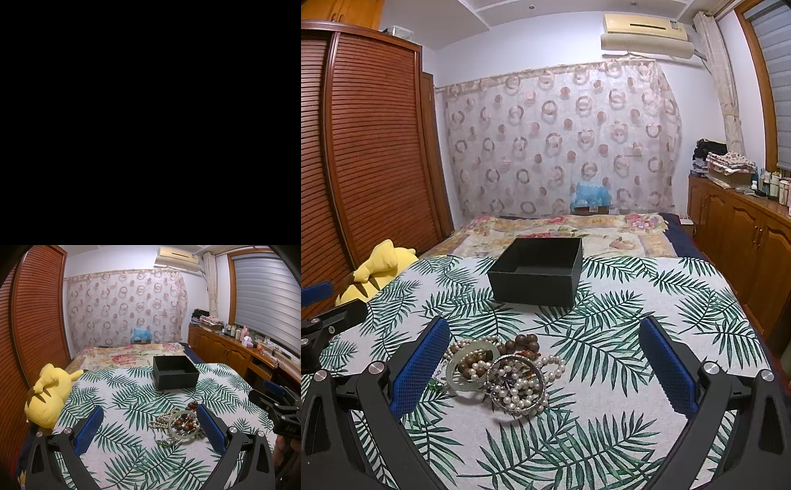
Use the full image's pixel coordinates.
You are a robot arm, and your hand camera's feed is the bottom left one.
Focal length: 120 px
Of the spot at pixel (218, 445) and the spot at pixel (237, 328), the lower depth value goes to the spot at pixel (218, 445).
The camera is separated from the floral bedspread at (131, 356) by 1.27 m.
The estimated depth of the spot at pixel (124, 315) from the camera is 1.90 m.
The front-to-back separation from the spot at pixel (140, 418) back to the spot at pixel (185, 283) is 1.45 m.
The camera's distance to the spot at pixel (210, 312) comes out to 1.77 m.
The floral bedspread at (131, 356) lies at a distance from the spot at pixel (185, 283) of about 1.87 m.
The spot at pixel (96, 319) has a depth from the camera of 1.80 m.
